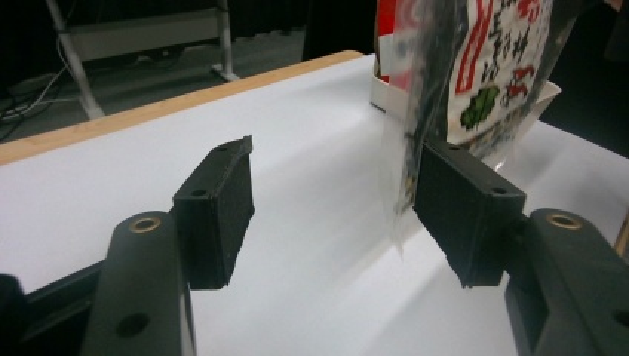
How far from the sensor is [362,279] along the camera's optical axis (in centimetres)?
28.7

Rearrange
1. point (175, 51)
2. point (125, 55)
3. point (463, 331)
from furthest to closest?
point (175, 51)
point (125, 55)
point (463, 331)

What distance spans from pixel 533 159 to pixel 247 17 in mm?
2409

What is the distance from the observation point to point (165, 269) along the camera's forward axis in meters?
0.060

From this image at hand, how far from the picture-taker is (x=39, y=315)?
62mm

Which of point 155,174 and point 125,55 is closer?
point 155,174

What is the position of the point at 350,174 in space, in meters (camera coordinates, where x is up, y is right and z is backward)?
(0.004, 0.047, -0.397)

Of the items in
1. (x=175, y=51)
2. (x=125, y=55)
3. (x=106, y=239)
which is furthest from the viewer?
(x=175, y=51)

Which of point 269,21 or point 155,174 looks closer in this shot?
point 155,174

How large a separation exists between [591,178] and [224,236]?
0.543 m

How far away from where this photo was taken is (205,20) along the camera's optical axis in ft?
5.768

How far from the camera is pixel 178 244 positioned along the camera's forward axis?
0.071 metres

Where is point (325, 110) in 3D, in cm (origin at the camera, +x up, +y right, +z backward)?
(10.5, 2.0, -50.8)

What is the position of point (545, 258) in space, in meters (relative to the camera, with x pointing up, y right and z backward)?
(-0.016, 0.045, -0.062)

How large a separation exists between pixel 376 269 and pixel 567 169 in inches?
13.86

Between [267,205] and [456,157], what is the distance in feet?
0.879

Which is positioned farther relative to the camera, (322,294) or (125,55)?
(125,55)

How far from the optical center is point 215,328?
24.1cm

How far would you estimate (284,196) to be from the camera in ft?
1.171

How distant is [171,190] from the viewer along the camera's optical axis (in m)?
0.346

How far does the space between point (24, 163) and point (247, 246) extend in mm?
274

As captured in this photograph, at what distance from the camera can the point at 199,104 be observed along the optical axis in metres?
0.488

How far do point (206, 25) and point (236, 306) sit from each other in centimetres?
187.2
